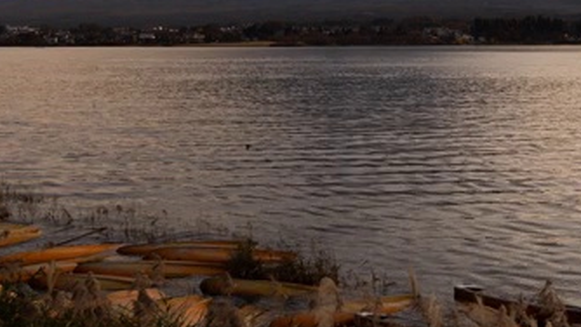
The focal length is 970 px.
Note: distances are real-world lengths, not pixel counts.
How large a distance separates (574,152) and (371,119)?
17.0 m

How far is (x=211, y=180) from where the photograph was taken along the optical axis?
33363 mm

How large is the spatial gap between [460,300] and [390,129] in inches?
1337

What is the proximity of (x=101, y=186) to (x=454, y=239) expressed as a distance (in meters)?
13.3

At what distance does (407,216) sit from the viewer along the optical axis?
2579 cm

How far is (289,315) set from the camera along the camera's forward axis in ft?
46.9

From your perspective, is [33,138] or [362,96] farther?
[362,96]

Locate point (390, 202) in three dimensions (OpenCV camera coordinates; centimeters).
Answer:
(290, 113, 2814)

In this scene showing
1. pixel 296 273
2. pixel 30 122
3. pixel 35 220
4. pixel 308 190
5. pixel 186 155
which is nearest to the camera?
pixel 296 273

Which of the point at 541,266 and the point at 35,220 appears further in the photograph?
the point at 35,220

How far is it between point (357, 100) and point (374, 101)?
6.69ft

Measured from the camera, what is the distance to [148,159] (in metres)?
38.8

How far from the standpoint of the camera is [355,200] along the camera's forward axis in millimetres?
28660

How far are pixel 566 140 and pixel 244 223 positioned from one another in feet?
78.4

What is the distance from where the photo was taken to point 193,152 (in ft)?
135

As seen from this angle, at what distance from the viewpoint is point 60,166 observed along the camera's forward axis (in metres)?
36.6

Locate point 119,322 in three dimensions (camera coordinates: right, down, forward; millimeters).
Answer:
(-1606, 1493, 9391)

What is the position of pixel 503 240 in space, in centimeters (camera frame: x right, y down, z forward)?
(495, 180, 2248)

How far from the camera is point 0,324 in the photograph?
30.5ft

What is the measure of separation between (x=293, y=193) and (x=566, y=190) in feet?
27.8

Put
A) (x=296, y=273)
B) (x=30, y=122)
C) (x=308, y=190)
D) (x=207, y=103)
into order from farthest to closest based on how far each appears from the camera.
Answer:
(x=207, y=103), (x=30, y=122), (x=308, y=190), (x=296, y=273)

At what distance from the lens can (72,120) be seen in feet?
182

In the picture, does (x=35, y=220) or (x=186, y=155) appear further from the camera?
(x=186, y=155)
